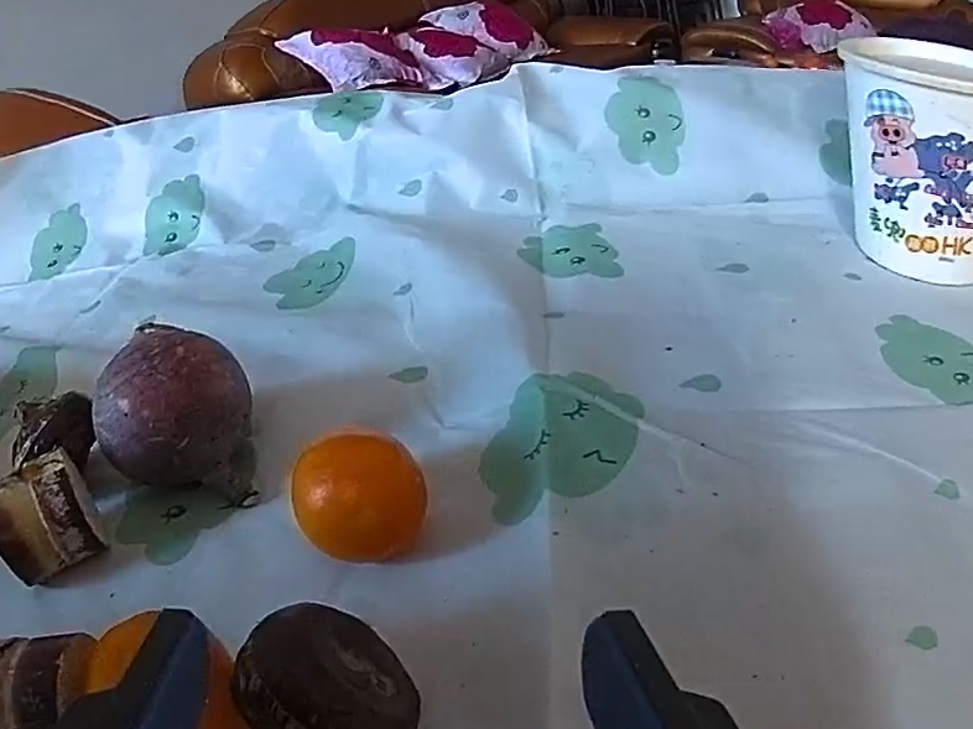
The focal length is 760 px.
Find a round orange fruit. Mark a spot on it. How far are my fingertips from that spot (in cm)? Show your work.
Where the fingertips would meet: pixel (398, 638), depth ≈ 12.9 cm
Round orange fruit: pixel (358, 483), depth ≈ 18.7 cm
Forward = object depth − fingertip depth = 18.7 − 12.9 = 5.8 cm
Right of the fingertips ≈ -0.9 cm
Down from the fingertips ≈ -2.3 cm
Straight-line distance = √(forward² + right² + down²) = √(5.8² + (-0.9)² + (-2.3)²) = 6.3 cm
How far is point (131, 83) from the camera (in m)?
2.479
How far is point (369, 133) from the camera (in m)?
0.415
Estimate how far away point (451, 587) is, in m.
0.185
